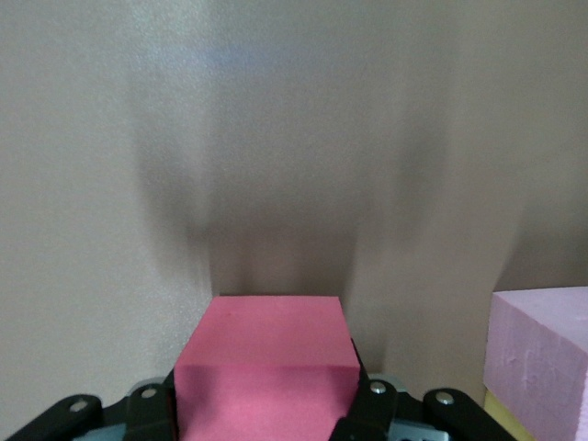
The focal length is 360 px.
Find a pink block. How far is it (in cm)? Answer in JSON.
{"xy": [266, 371], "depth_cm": 10.9}
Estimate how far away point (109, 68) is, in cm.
15.1
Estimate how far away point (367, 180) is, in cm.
17.6
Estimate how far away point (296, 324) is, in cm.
13.9
